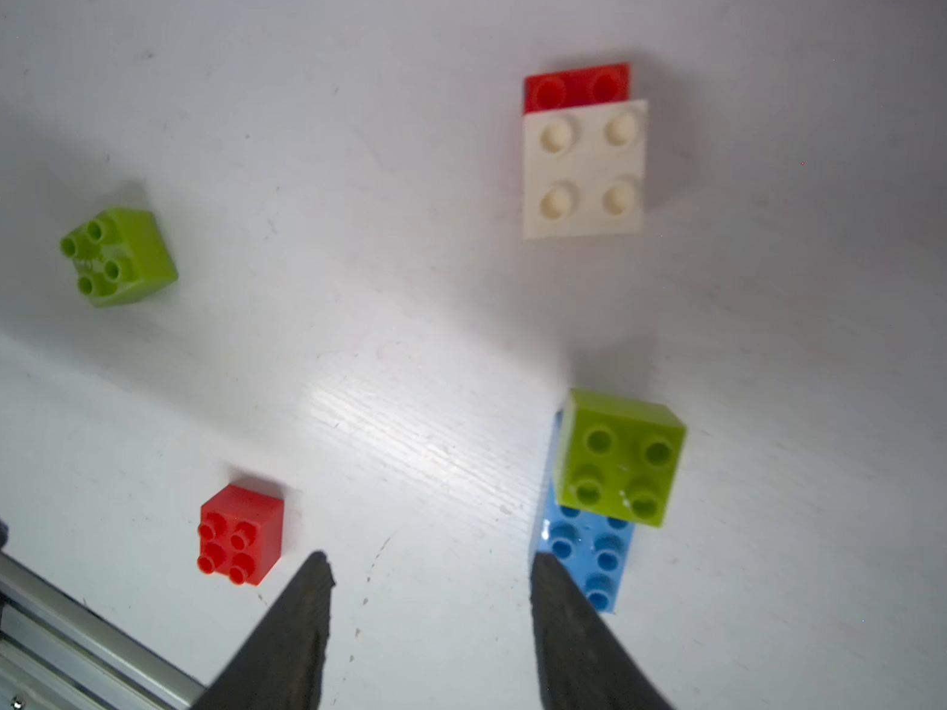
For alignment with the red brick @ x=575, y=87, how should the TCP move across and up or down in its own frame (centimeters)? right 4.6 cm, up 9.9 cm
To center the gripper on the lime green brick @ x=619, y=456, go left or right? right
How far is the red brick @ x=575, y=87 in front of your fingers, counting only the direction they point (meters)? 0.078 m
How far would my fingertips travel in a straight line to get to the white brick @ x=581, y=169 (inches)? 4.2 in
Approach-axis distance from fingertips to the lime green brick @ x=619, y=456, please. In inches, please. 1.3 in
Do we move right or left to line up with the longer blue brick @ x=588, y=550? right
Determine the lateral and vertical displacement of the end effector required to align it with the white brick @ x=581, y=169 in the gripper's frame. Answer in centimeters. right 4.3 cm, up 7.9 cm
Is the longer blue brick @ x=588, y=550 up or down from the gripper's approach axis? down
